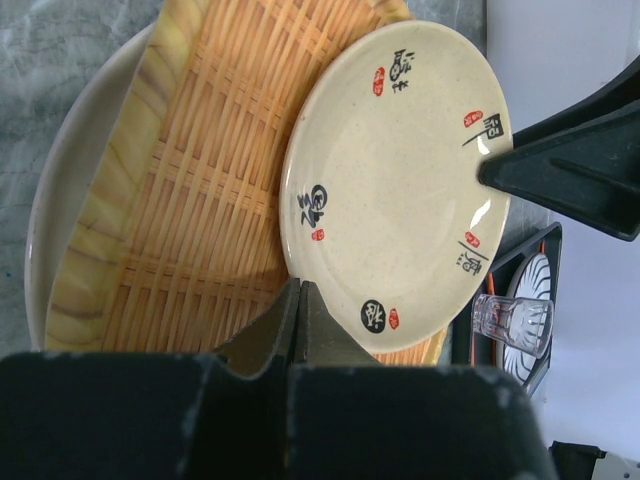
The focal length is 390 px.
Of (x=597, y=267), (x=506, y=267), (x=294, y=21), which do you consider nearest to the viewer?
(x=294, y=21)

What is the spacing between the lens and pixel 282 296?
12.2cm

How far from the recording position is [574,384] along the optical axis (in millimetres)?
757

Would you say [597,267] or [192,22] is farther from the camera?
[597,267]

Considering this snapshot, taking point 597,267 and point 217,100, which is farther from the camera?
point 597,267

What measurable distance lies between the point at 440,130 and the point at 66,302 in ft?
0.581

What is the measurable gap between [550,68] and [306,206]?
299 millimetres

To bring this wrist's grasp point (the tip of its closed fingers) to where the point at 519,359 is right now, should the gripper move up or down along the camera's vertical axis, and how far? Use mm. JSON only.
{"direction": "down", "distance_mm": 156}

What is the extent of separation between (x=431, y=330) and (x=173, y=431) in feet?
0.626

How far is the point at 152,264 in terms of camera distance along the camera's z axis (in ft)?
0.367

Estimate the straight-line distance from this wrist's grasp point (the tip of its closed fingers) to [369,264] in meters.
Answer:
0.052

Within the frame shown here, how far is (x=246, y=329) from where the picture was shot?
9.5 centimetres

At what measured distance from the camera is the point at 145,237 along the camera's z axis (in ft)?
0.354

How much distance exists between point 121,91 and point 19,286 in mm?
86

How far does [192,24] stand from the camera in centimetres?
10.2

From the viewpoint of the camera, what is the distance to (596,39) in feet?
0.972

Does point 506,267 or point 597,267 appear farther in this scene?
point 597,267

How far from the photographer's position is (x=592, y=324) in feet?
2.313

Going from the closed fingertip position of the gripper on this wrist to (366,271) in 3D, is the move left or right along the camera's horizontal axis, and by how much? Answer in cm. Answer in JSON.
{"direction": "right", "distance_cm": 2.9}

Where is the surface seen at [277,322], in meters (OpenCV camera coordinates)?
(-0.010, 0.020, 0.099)

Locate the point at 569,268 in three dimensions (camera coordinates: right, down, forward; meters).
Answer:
(0.456, 0.047, 0.704)

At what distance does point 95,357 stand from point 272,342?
0.054 meters

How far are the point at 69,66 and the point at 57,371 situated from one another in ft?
0.489

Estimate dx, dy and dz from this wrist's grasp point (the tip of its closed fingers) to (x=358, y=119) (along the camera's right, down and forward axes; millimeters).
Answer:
(23, -71, 19)

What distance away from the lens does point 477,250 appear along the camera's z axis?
22.5cm

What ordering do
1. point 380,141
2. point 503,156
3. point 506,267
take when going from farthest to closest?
point 506,267 → point 503,156 → point 380,141

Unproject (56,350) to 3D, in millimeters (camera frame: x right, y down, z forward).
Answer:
(-64, 26, 94)
